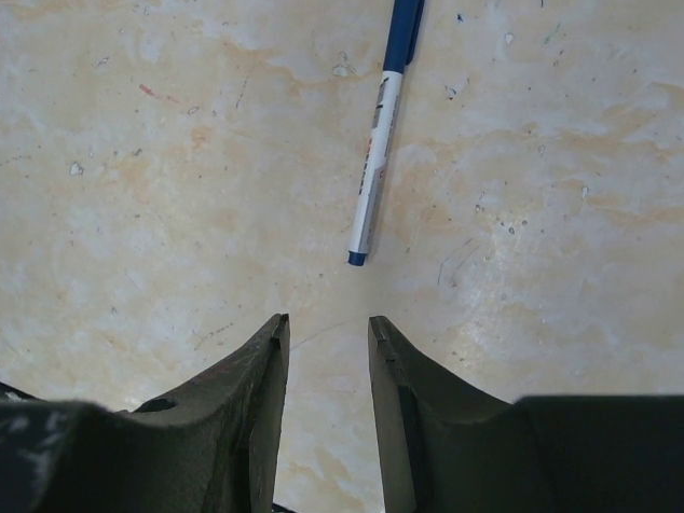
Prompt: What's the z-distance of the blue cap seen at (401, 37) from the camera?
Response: The blue cap seen at (401, 37) sits about 20.4cm away.

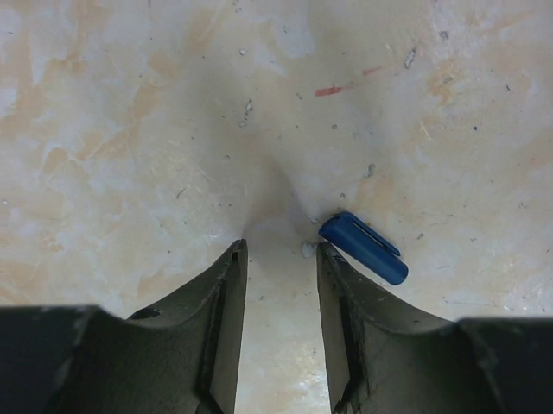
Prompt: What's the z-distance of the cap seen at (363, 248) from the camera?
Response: The cap seen at (363, 248) sits about 13.8cm away.

